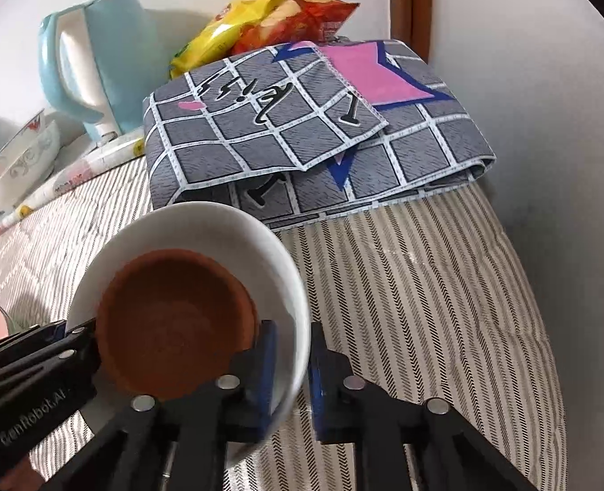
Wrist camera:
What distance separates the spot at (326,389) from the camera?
7.4 cm
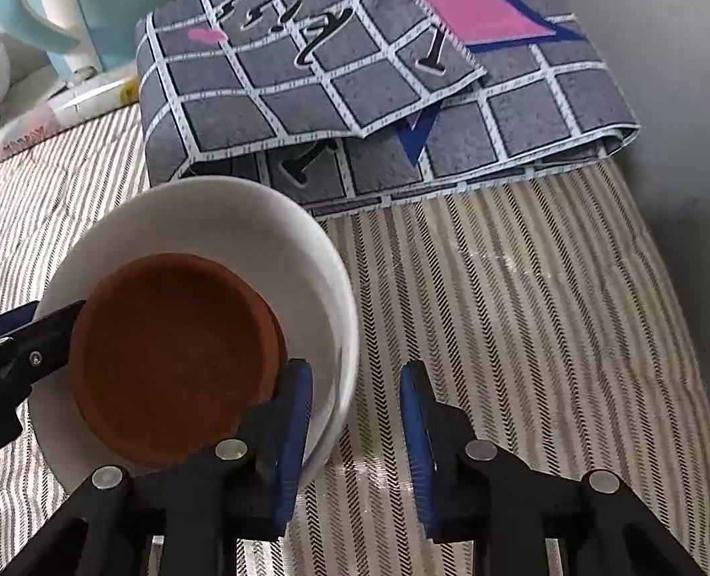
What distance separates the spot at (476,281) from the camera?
17.8 cm
